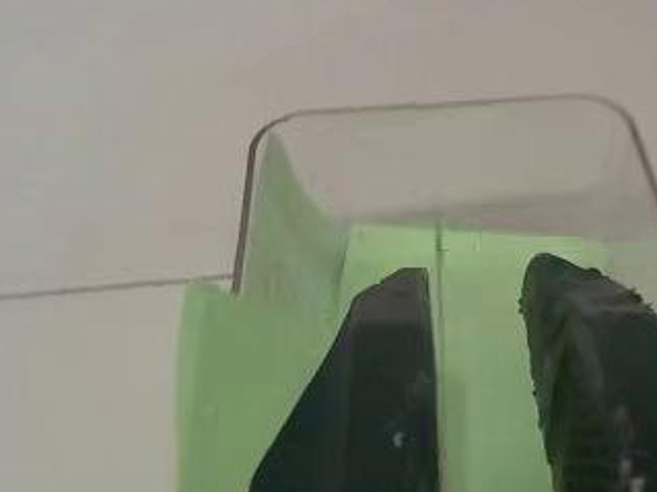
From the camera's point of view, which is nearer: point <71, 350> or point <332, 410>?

point <332, 410>

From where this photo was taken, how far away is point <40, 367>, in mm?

245 millimetres

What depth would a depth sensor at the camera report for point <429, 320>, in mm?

81 millimetres

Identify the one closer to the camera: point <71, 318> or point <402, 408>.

point <402, 408>

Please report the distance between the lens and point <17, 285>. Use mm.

270 millimetres

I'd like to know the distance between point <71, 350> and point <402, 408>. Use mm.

199 millimetres

